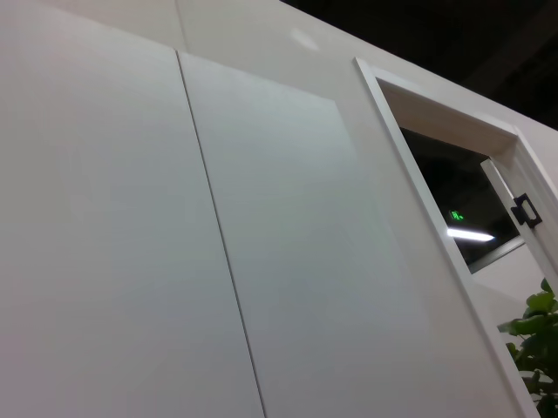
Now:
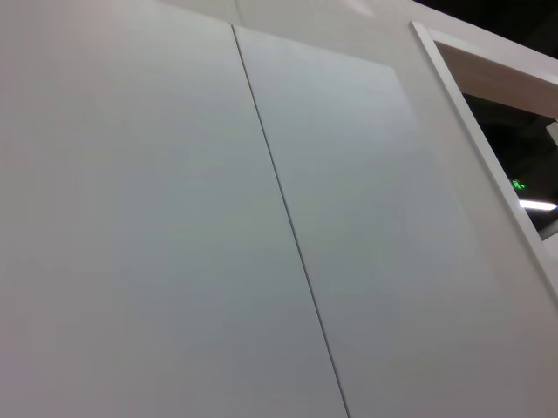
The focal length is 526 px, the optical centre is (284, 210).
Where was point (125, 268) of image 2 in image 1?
[45, 288]
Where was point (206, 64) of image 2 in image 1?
[147, 85]
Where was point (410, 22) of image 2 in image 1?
[354, 58]
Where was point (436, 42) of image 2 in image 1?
[378, 79]
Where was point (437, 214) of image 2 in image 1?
[369, 243]
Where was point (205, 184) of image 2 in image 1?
[137, 204]
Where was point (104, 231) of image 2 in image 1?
[26, 249]
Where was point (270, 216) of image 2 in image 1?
[203, 239]
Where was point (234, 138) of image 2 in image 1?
[171, 161]
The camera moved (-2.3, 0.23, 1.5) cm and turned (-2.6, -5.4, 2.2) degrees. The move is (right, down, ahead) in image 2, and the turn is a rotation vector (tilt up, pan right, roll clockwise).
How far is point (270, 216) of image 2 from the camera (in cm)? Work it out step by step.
In image 1: (203, 239)
Lens distortion: small
Corrected for the turn = (203, 239) rotated by (2.6, 5.4, -2.2) degrees = (254, 217)
Disparity in x = 254 − 270 = -16 px
Pixels from centre = 254 − 284 = -30 px
Depth = (focal length × move right − pixels from centre × move ahead) / disparity = (526 × (-2.3) − (-30) × 1.5) / (-16) = (-1209.8 − (-45)) / (-16) = -1164.8 / (-16) = 72.8 cm
